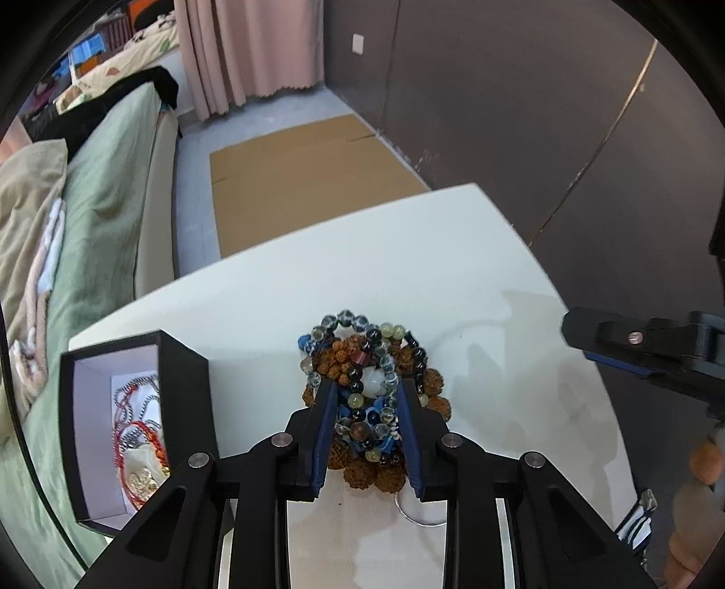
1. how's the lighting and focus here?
Soft indoor light, mostly in focus
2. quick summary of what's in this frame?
A dark two-jaw gripper is over a pile of beaded bracelets on a white tabletop, with an open black box of jewellery to the left and a bed behind it.
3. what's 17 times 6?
17 times 6 is 102.
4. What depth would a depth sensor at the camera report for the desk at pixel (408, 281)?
About 19.7 centimetres.
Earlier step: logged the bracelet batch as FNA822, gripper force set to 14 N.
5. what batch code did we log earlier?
FNA822
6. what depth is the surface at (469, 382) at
About 17.1 centimetres.
